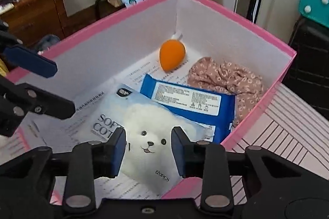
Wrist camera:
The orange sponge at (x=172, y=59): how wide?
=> Approximately 0.05 metres.
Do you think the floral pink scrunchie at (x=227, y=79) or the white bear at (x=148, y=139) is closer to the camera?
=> The white bear is nearer the lens.
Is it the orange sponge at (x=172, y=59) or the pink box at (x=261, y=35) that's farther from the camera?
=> The orange sponge.
